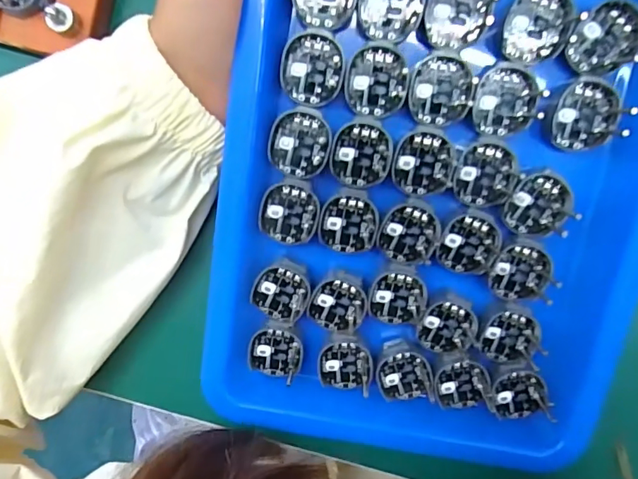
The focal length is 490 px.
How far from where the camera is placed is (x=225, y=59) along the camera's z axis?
18.5cm

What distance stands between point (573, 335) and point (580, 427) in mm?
40

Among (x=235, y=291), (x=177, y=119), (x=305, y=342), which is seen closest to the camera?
(x=177, y=119)

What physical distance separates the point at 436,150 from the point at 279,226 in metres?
0.074

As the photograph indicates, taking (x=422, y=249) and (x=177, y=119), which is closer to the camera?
(x=177, y=119)

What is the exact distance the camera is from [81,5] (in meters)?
0.220

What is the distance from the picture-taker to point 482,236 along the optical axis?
0.212 meters

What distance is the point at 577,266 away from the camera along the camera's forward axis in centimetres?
21.8

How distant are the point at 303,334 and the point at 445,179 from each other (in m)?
0.098

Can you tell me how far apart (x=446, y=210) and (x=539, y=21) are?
8.2 cm

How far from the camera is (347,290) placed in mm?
221

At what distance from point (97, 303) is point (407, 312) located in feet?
0.453

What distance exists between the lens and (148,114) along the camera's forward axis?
0.184 metres

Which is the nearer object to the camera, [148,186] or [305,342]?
[148,186]

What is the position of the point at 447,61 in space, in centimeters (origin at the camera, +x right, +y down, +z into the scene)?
(5.2, -7.2, 19.6)

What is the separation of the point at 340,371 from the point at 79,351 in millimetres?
119

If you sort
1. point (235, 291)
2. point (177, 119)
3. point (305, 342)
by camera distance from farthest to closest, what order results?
point (305, 342) > point (235, 291) > point (177, 119)

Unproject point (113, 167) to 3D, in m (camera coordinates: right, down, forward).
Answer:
(-0.080, -0.028, 0.190)

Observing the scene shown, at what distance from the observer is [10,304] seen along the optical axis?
18.6 cm

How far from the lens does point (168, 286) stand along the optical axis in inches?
9.35

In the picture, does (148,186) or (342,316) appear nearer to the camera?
(148,186)

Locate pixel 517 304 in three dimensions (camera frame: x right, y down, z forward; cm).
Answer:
(8.9, 2.9, 21.9)

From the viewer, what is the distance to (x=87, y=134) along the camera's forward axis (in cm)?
17.2
